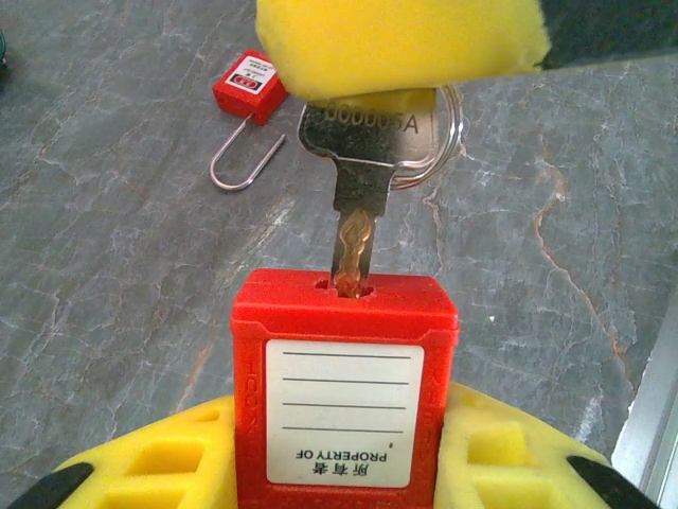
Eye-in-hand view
Depth-wise, the surface at <363, 19> or the key at <355, 202>: which comes first? Format: JSON
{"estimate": "surface at <363, 19>"}
Depth-wise, the surface at <255, 249> or the surface at <357, 299>: which comes first? Format: JSON
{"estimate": "surface at <357, 299>"}
Depth-wise, the surface at <16, 258> or the red padlock at <345, 403>: which comes first? Format: JSON
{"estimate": "red padlock at <345, 403>"}
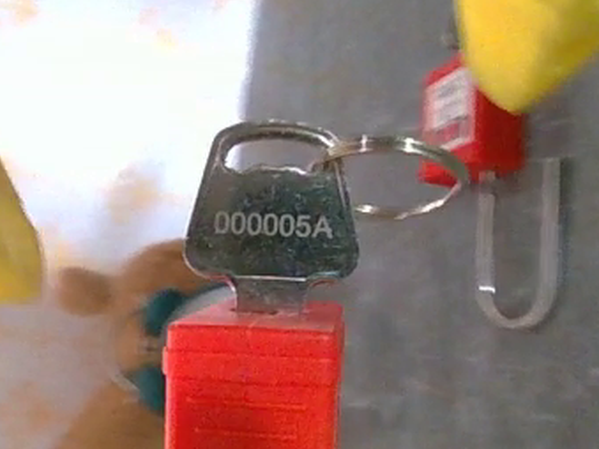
Depth-wise, the surface at <129, 301> or the surface at <90, 379>: which comes first? Format: JSON
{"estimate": "surface at <129, 301>"}
Depth-wise, the surface at <575, 306> or the surface at <193, 410>: which comes first? Format: JSON
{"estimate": "surface at <193, 410>"}
Depth-wise, the surface at <191, 52> or the surface at <562, 110>: which comes first? Format: JSON
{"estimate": "surface at <562, 110>"}
